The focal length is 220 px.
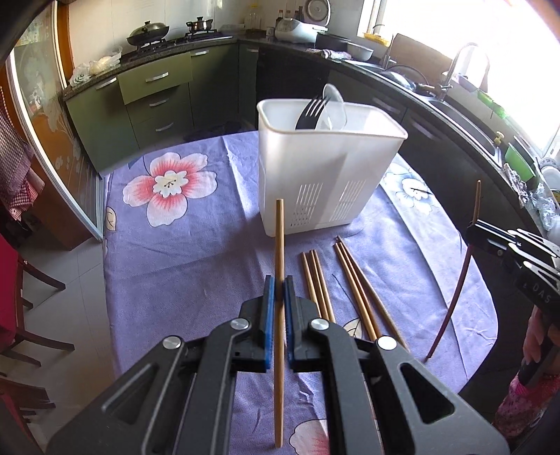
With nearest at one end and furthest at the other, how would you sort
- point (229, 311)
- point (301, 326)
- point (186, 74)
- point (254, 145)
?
1. point (301, 326)
2. point (229, 311)
3. point (254, 145)
4. point (186, 74)

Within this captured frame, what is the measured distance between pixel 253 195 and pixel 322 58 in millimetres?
862

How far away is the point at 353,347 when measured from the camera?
6.6 cm

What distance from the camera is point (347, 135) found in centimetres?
15.8

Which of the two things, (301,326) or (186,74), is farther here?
(186,74)

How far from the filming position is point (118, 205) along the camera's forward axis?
0.935ft

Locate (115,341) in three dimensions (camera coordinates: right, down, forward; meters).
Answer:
(-0.196, 0.134, 0.178)

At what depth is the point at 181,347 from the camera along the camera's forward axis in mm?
64

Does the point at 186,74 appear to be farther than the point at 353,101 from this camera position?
Yes

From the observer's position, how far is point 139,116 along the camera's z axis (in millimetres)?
1125

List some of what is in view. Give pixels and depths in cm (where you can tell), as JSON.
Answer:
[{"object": "white utensil holder", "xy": [325, 174], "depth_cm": 19.6}, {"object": "wok", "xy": [147, 33]}, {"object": "black fork", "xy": [310, 114], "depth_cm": 19.3}, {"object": "sink", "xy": [463, 121]}, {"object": "purple flowered tablecloth", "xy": [196, 245], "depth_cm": 26.3}, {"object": "spoon", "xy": [334, 104], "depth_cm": 18.5}]

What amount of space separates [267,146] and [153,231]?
20.6 centimetres

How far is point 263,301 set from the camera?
0.313 ft

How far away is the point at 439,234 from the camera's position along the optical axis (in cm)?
31.3

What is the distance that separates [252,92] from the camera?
4.339 feet

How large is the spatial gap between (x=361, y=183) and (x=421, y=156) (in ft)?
2.067

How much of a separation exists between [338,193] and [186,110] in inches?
62.81

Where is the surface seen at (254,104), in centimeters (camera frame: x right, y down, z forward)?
(-17.1, -92.2, 138.5)
